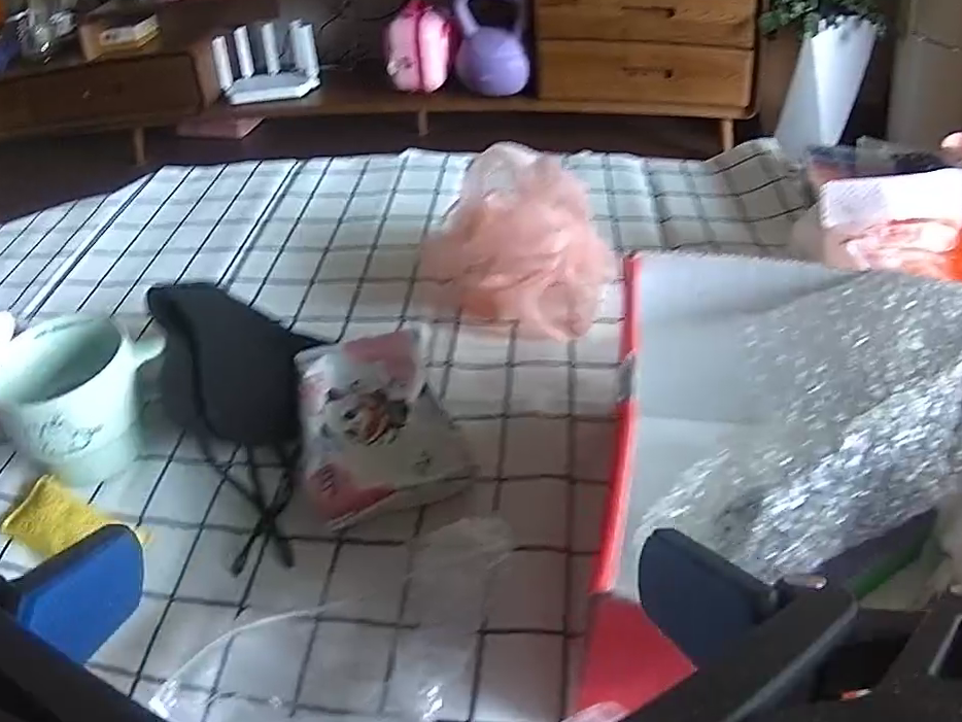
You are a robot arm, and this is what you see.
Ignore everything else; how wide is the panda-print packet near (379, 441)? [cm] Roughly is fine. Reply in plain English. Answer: The real-world width of the panda-print packet near (379, 441) is close to 8 cm.
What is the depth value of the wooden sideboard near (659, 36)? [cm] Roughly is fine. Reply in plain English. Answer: The distance from the camera to the wooden sideboard near (659, 36) is 153 cm.
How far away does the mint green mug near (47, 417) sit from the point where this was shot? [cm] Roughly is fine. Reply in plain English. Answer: The mint green mug near (47, 417) has a depth from the camera of 37 cm.
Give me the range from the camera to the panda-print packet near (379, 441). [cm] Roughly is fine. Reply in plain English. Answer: The panda-print packet near (379, 441) sits 41 cm from the camera.
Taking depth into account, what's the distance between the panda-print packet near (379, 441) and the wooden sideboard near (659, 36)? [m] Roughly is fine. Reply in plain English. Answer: Going straight from the panda-print packet near (379, 441) to the wooden sideboard near (659, 36) covers 1.47 m.
